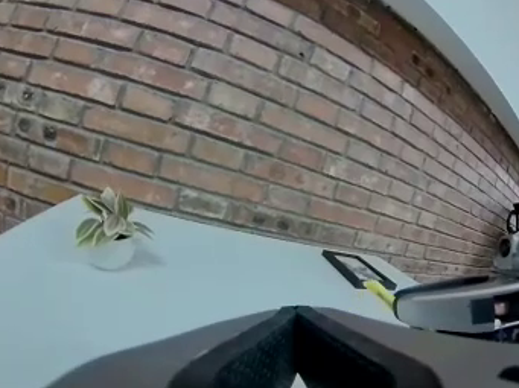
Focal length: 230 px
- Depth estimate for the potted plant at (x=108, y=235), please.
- 199 millimetres
